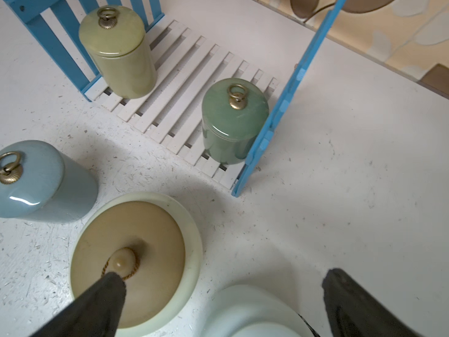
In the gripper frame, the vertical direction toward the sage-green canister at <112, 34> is up.
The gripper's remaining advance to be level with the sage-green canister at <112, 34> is 232 millimeters.
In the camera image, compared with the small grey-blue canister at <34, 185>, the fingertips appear lower.
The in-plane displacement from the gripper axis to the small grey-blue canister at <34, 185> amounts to 192 millimeters to the left and 22 millimeters down.
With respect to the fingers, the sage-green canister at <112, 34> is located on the left.
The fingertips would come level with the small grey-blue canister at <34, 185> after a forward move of 116 millimeters.
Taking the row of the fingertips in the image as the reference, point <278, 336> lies below it.
